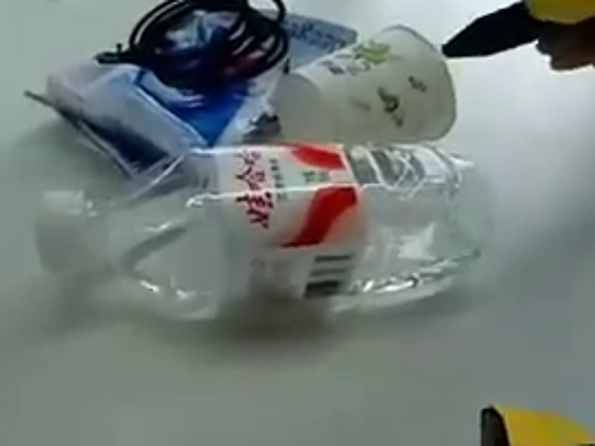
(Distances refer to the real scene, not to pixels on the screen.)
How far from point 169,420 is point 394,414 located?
81 millimetres

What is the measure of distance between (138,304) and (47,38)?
0.292m

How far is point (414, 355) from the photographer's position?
6.97 inches

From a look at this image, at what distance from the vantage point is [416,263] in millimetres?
180

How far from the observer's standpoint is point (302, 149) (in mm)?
169

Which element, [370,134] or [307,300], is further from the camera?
[370,134]

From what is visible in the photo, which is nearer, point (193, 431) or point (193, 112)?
point (193, 431)

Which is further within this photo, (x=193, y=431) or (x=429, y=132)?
(x=429, y=132)

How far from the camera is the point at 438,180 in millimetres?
178

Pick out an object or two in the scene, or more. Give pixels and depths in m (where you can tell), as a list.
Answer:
- clear bottle (267, 230)
- blue packet (125, 106): 0.192 m
- paper cup (372, 92): 0.219 m

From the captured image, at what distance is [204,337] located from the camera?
169mm

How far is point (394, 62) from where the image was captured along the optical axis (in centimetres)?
22.7

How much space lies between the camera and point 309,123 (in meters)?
0.217

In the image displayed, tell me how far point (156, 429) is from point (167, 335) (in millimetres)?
38

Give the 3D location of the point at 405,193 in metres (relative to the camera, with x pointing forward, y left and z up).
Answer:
(0.168, -0.040, 0.011)

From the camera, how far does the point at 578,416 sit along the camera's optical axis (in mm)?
162

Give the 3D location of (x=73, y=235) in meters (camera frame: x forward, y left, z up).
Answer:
(0.150, 0.079, -0.005)

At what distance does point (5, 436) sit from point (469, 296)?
0.657ft
